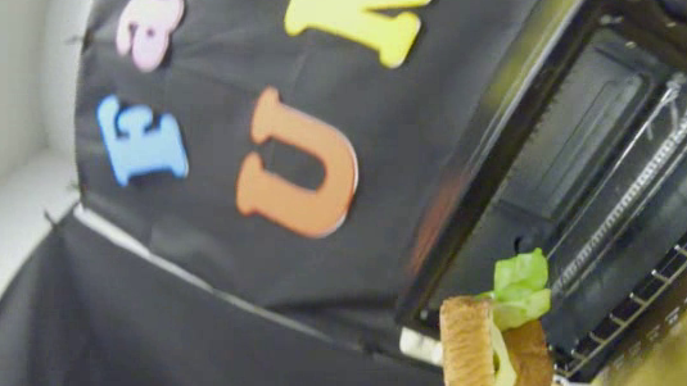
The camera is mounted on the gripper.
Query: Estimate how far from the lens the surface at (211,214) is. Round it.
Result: roughly 44 inches
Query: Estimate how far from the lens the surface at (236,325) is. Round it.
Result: roughly 42 inches
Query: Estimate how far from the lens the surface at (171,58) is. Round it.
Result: roughly 39 inches
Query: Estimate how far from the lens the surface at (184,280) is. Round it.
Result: roughly 46 inches
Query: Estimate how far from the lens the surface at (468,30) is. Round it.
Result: roughly 26 inches
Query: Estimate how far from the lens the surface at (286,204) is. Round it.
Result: roughly 39 inches
